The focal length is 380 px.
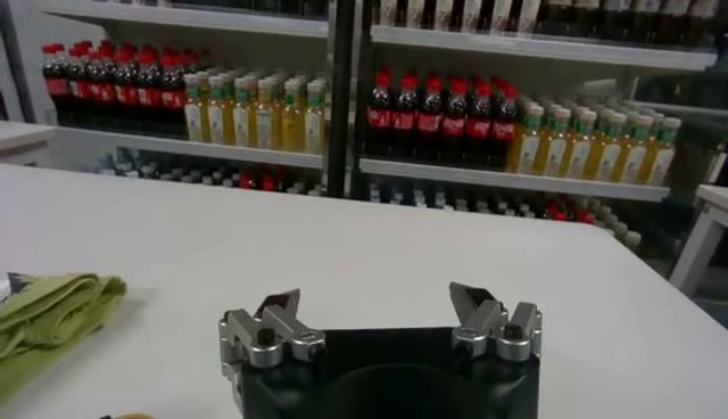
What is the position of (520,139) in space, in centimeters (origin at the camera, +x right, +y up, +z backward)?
(43.1, 21.1, -106.4)

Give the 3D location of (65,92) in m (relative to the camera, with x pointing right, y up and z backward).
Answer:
(-0.913, 0.365, -1.127)

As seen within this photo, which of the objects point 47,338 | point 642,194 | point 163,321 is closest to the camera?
point 47,338

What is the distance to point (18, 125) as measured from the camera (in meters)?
0.913

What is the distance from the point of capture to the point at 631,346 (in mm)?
362

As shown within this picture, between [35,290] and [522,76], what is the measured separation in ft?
4.484

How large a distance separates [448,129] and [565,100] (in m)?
0.422

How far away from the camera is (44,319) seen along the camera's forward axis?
0.297 m

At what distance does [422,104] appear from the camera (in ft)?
3.467

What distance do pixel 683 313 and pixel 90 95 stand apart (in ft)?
4.770

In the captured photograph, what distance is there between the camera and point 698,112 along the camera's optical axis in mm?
989

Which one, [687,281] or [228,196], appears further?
[687,281]

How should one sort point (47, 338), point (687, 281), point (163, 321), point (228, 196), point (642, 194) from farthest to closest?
point (642, 194)
point (687, 281)
point (228, 196)
point (163, 321)
point (47, 338)

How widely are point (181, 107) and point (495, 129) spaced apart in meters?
0.918

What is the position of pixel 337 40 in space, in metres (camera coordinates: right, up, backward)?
(-0.074, 0.415, -0.901)

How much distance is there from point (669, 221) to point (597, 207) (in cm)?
23.5

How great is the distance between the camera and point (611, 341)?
36.8 cm

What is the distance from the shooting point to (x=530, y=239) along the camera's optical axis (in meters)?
0.554

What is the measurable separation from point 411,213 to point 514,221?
169 millimetres

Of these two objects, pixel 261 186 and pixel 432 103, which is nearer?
pixel 432 103

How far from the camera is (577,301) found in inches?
16.66

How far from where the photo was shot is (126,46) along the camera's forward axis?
1253 mm

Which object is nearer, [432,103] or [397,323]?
[397,323]
